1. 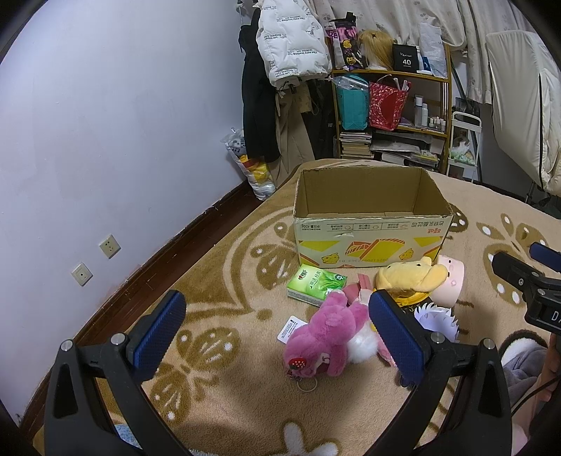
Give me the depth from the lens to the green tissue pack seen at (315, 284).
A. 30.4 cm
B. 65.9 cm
A
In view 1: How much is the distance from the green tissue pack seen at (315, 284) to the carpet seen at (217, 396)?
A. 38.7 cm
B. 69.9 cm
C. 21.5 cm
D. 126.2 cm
C
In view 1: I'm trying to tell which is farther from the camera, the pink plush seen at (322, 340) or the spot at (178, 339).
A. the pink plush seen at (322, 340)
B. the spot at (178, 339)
B
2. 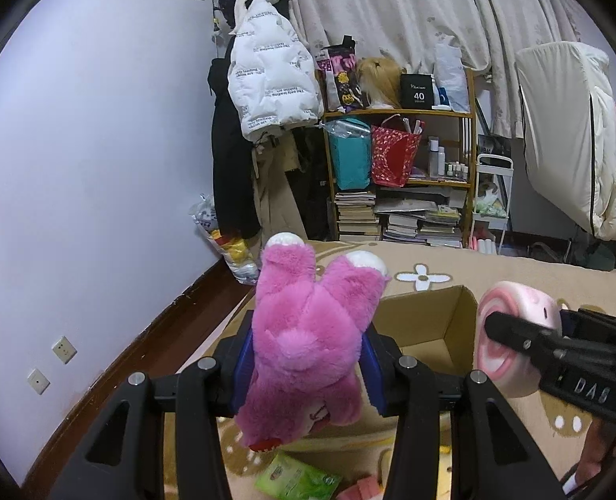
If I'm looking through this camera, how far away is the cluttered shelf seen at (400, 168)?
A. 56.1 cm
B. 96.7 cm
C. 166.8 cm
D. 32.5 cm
B
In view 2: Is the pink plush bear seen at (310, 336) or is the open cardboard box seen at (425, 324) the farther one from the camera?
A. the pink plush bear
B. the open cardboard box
B
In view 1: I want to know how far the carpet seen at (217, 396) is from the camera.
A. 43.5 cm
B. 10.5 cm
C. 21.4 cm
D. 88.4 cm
C
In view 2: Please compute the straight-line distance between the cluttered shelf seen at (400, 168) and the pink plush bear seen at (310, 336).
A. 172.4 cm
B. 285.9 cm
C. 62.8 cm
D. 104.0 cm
D
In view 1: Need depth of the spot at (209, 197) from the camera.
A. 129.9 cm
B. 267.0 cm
A
